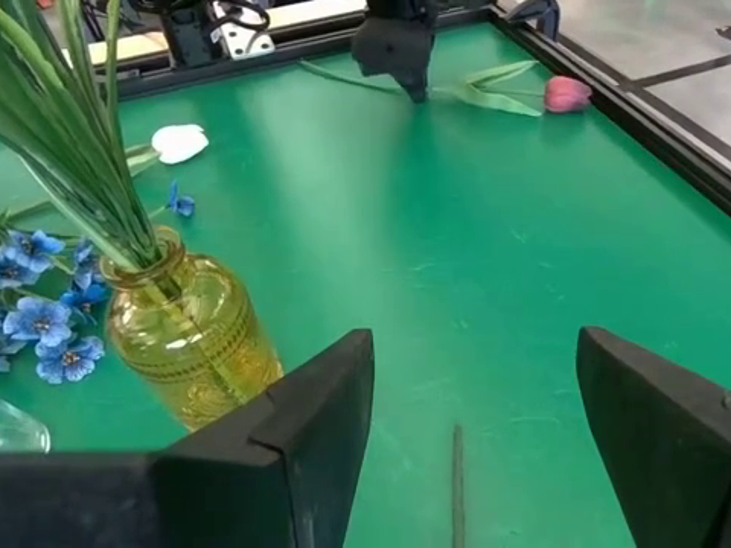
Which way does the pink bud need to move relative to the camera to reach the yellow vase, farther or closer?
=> closer
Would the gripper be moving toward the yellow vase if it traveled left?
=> yes
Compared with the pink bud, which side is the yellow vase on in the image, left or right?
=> left
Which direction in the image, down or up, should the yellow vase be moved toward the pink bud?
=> up
